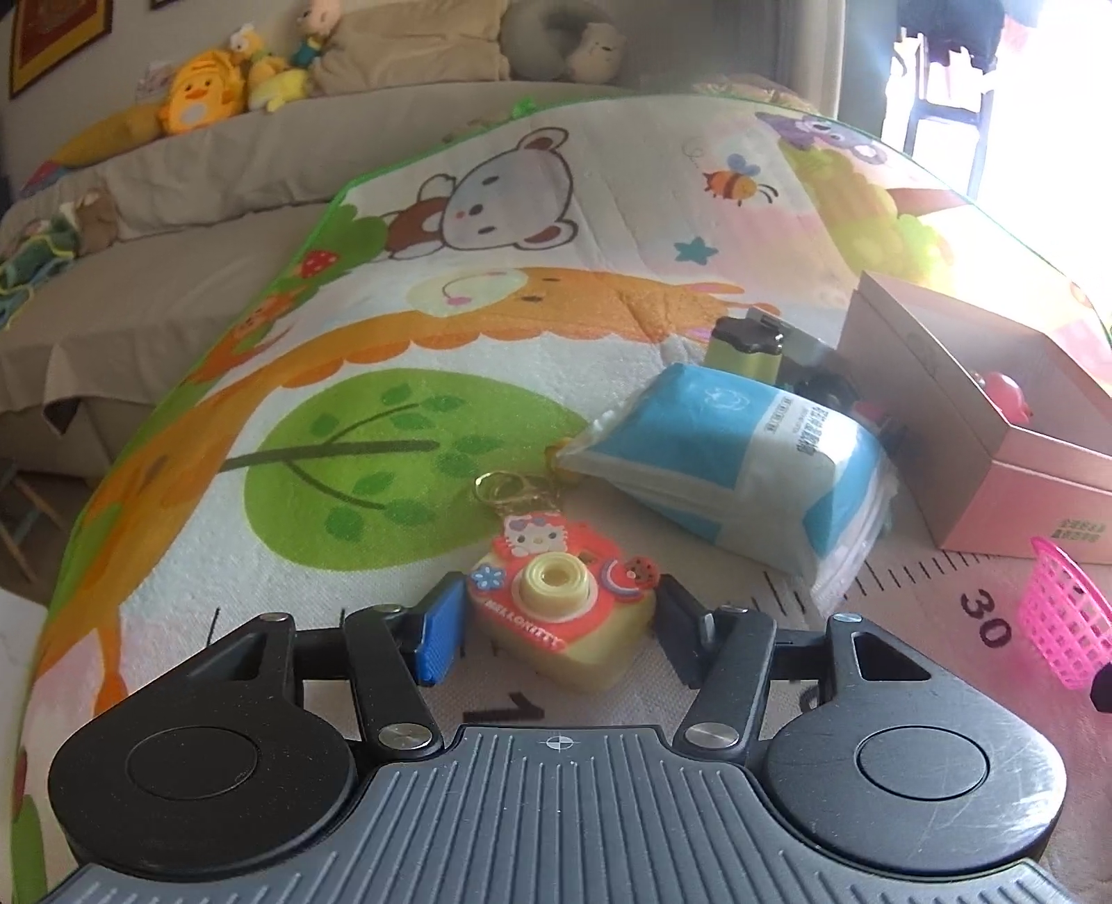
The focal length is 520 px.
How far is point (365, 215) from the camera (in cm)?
61.8
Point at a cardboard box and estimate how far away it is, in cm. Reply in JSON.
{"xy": [990, 485], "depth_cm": 15.9}
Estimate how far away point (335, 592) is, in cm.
16.2
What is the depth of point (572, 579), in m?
0.129
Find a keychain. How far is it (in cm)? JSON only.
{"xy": [554, 591], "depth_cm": 12.6}
